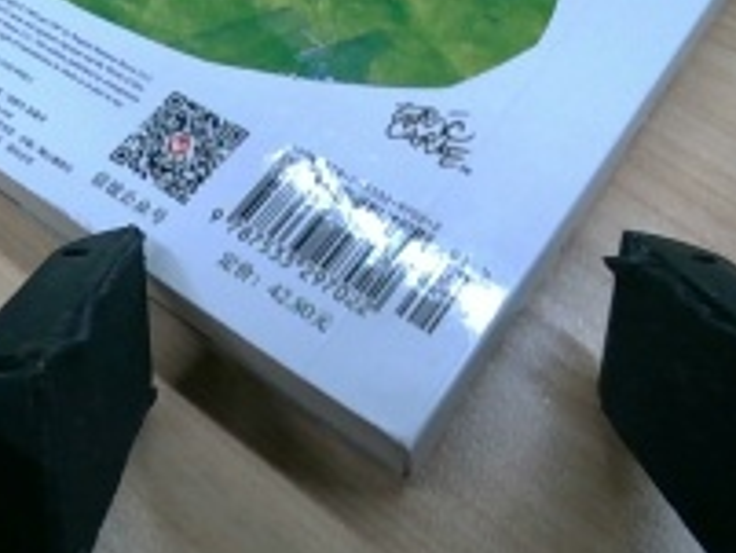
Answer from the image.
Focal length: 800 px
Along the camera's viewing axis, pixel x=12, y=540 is 0.064 metres out.
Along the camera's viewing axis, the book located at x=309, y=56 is 0.102 metres out.
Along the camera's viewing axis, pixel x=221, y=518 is 0.101 metres out.
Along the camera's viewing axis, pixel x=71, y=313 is 0.069 metres out.
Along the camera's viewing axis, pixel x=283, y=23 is 0.106 metres out.
